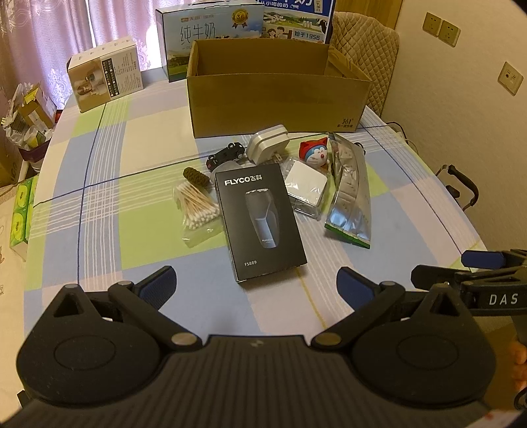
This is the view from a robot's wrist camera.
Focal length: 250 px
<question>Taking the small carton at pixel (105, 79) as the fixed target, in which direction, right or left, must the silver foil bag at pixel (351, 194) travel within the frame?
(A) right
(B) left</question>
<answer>(B) left</answer>
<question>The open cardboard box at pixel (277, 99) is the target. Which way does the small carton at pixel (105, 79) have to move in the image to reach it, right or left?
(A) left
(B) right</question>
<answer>(B) right</answer>
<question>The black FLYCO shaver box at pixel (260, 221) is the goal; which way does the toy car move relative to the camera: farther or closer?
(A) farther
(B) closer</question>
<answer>(B) closer</answer>
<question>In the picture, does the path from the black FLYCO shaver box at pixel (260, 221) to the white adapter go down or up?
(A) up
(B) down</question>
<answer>(A) up</answer>
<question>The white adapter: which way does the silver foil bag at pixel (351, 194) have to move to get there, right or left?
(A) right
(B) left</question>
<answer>(B) left</answer>
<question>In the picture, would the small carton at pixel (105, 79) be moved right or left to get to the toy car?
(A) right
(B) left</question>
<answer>(A) right</answer>
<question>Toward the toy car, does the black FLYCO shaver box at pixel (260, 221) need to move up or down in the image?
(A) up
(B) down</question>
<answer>(A) up</answer>
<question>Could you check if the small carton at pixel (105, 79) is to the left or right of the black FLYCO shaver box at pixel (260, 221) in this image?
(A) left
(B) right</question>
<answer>(A) left</answer>
